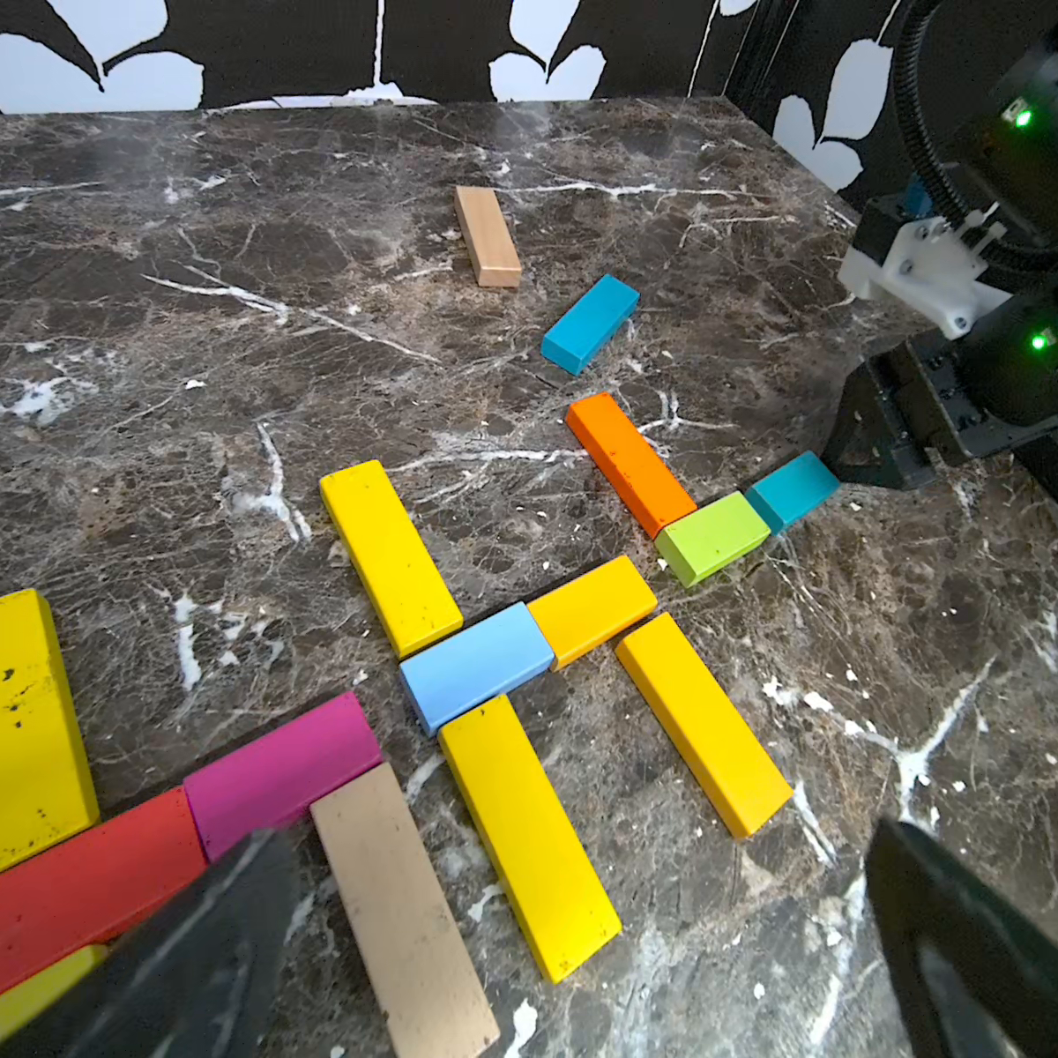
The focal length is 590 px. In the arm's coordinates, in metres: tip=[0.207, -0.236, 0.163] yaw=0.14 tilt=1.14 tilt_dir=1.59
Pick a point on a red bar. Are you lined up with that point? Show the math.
Red bar: pixel (80, 889)
Where the gripper would land if it went straight down: (466, 932)
Gap right in the image ~ -0.120 m
Gap up in the image ~ 0.008 m
Image right, in the arm's axes = (cos(yaw), sin(yaw)) = (cos(0.14), sin(0.14)) = (0.990, 0.140)
Image up, in the arm's axes = (-sin(yaw), cos(yaw)) = (-0.140, 0.990)
Move = gap right * image right + gap up * image up = -0.120 * (0.990, 0.140) + 0.008 * (-0.140, 0.990) = (-0.120, -0.009) m
Goal = tip + move = (0.207, -0.236) + (-0.120, -0.009) = (0.087, -0.245) m
Distance to move = sqrt((-0.120)**2 + (-0.009)**2) = 0.120 m
Lined up (within 0.02 m)? 0.120 >= 0.02, so no
